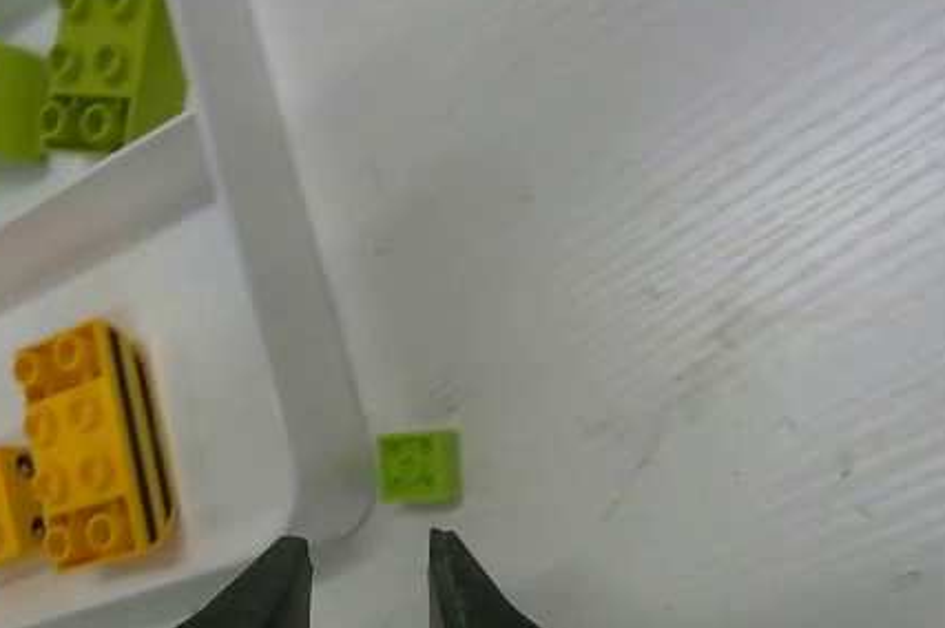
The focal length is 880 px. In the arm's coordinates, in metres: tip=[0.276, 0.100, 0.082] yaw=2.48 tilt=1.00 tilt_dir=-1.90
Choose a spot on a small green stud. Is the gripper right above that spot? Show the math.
Small green stud: pixel (419, 463)
Going straight down, the gripper lands at: (498, 532)
Offset right in the picture ≈ -0.014 m
Offset up in the picture ≈ 0.016 m
Picture right, in the arm's axes = (cos(yaw), sin(yaw)) = (cos(2.48), sin(2.48)) = (-0.789, 0.614)
Picture up, in the arm's axes = (-sin(yaw), cos(yaw)) = (-0.614, -0.789)
Move = offset right × picture right + offset up × picture up = -0.014 × (-0.789, 0.614) + 0.016 × (-0.614, -0.789) = (0.001, -0.021) m
New position = tip + move = (0.276, 0.100) + (0.001, -0.021) = (0.277, 0.079) m
Distance to move = √(0.001² + (-0.021)²) = 0.021 m
Lined up (within 0.02 m)? 0.021 ≥ 0.02, so no
